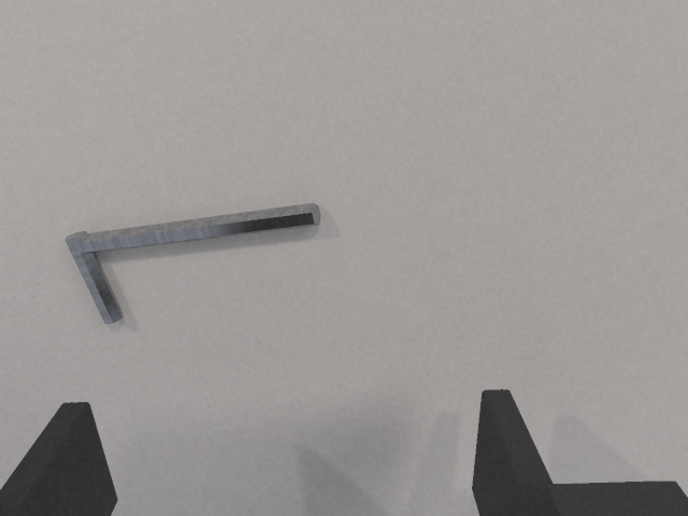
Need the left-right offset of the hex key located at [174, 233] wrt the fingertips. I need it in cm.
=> 2.2 cm to the left, more or less.
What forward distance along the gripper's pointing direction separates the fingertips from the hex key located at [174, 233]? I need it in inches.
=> 0.8 in along the approach axis.
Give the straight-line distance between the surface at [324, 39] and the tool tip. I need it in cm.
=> Around 6.5 cm to the surface at [324, 39].
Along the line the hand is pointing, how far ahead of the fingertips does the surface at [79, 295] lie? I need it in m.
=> 0.032 m more.
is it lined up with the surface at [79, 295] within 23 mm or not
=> no
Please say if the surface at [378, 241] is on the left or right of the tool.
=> Hmm, right.
